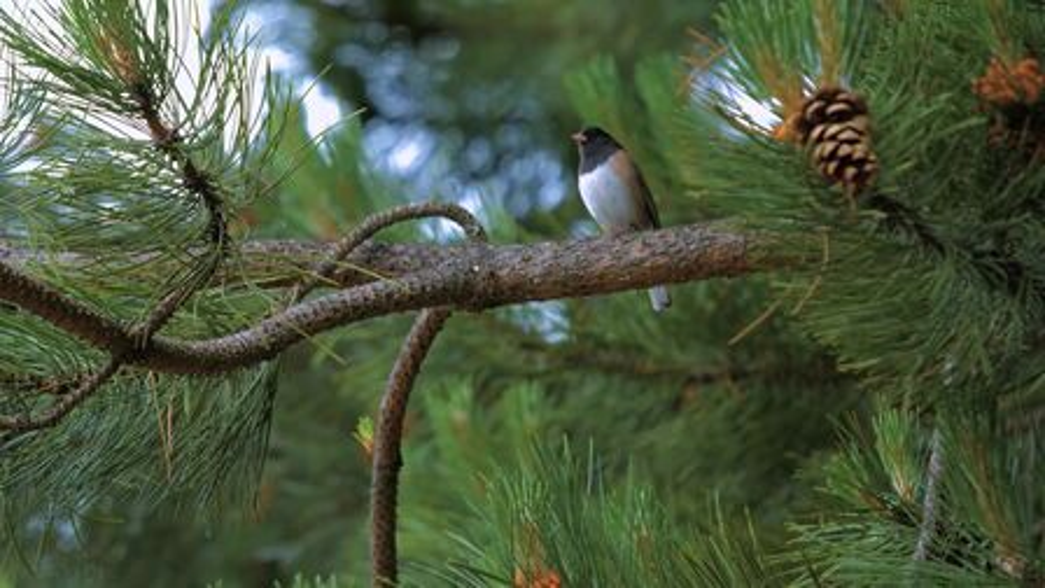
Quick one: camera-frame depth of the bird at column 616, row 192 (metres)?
1.964 metres

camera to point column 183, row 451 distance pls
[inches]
58.3 inches

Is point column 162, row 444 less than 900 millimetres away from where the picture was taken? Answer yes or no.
No

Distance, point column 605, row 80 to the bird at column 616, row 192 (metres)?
0.140 metres

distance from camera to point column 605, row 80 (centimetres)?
207.2 centimetres

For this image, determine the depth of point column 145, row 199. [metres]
1.345 metres

